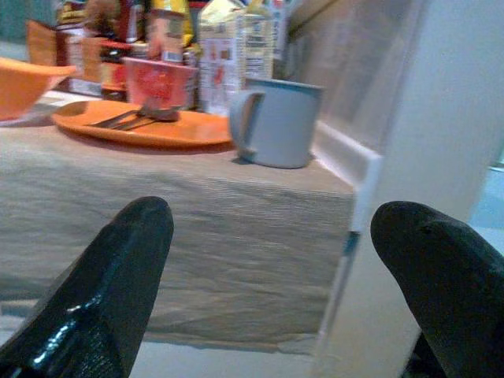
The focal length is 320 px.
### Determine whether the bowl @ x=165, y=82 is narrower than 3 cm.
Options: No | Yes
No

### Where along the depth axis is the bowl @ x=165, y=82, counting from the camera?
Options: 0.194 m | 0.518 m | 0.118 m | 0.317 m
0.518 m

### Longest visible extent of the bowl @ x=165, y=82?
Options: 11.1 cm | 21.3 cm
11.1 cm

